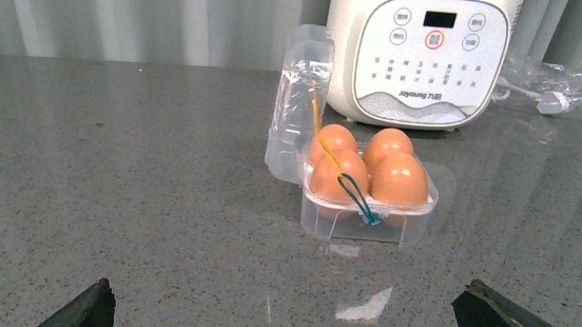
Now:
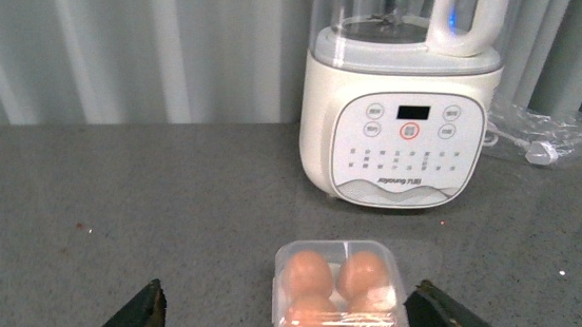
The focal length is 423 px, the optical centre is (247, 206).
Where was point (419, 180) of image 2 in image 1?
[439, 96]
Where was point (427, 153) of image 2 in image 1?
[449, 66]
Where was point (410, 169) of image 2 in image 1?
[432, 82]
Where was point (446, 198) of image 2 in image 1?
[465, 118]
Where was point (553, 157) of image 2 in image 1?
[564, 105]
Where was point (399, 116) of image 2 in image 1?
[425, 23]
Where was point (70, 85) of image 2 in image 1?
[91, 18]
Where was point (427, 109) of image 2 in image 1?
[453, 16]
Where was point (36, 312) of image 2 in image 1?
[55, 180]
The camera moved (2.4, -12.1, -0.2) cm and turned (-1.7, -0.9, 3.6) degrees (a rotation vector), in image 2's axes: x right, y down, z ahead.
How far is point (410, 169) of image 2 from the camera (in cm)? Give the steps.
Match in image 1: (432, 82)
Lens distortion: small
Corrected for the turn = (432, 82) rotated by (1.7, 0.9, -3.6) degrees = (433, 56)
Disparity in y = 56 - 169 = -113 px
Pixels from centre = 56 - 206 = -150 px
Depth = (focal length * move down - pixels from centre * move ahead) / disparity = (423 * (-12.1) - (-150) * (-0.2)) / (-113) = (-5118.3 - 30) / (-113) = -5148.3 / (-113) = 45.6 cm
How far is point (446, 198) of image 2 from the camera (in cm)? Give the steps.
Match in image 1: (465, 118)
Lens distortion: small
Corrected for the turn = (465, 118) rotated by (1.7, 0.9, -3.6) degrees = (469, 90)
Disparity in y = 90 - 198 = -108 px
Pixels from centre = 90 - 206 = -116 px
Depth = (focal length * move down - pixels from centre * move ahead) / disparity = (423 * (-12.1) - (-116) * (-0.2)) / (-108) = (-5118.3 - 23.2) / (-108) = -5141.5 / (-108) = 47.6 cm
